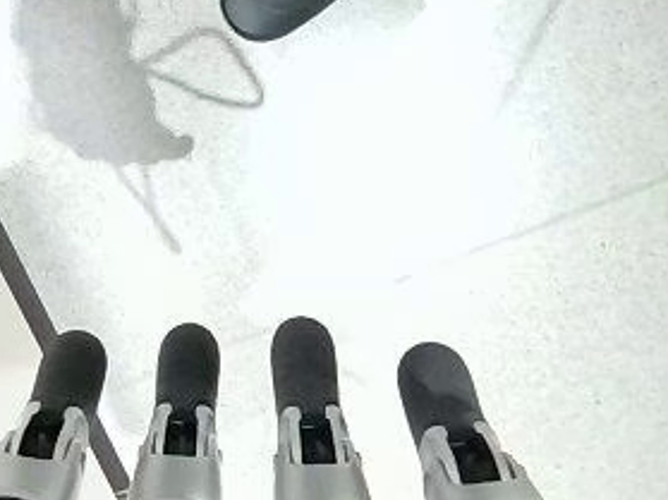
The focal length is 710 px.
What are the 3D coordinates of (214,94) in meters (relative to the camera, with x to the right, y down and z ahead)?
(-0.086, -0.111, 0.524)

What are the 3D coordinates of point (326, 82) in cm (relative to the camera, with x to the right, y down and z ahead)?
(-0.8, -11.5, 53.0)

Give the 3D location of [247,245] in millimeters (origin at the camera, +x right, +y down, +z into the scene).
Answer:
(-64, -4, 540)

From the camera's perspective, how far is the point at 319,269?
54.8cm

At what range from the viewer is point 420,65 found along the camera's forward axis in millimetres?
533

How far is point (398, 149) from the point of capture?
1.773 ft

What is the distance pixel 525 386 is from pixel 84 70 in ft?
1.32

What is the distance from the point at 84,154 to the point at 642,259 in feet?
1.33

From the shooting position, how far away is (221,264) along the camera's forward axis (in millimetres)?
540

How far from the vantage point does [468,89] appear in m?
0.54

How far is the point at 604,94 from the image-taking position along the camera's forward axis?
545 mm

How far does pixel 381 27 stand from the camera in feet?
1.73

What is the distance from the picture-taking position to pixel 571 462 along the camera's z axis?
58.6cm

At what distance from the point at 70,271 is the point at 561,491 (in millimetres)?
422

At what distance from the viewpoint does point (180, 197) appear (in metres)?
0.53

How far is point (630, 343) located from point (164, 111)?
14.93 inches

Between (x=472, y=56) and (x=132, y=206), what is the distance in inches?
10.04

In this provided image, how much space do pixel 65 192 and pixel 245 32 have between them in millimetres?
171
